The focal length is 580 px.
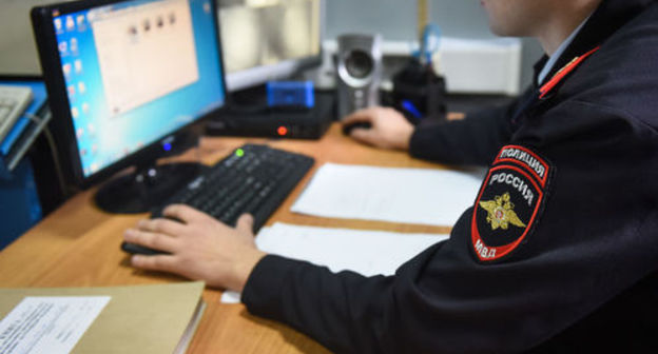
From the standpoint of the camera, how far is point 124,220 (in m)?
1.09

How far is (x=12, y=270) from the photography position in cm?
95

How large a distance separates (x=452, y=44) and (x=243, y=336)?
4.02 ft

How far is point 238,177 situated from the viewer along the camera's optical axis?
119cm

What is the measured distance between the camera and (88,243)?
1.02m

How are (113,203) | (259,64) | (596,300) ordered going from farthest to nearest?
(259,64) → (113,203) → (596,300)

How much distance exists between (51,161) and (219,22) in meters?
0.52

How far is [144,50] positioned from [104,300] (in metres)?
0.52

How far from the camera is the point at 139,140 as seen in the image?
1.13 metres

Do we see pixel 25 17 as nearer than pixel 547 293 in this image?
No

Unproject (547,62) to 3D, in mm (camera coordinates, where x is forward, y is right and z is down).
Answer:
(856, 324, -169)

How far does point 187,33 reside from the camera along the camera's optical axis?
1.22 metres

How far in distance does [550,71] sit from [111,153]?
76 cm

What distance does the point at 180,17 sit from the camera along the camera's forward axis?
119 cm

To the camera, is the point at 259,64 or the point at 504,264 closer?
the point at 504,264

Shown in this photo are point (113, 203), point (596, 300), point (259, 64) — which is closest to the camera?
point (596, 300)

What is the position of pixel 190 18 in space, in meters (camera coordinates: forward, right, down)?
(1.23, -0.29, -0.34)

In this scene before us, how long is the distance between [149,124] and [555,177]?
0.81 meters

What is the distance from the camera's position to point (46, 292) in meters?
0.83

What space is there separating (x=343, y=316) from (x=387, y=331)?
0.24ft

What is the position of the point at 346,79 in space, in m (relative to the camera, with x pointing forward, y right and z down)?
(1.59, 0.05, -0.27)

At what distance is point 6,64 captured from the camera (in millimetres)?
1210

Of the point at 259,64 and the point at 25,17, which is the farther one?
the point at 259,64
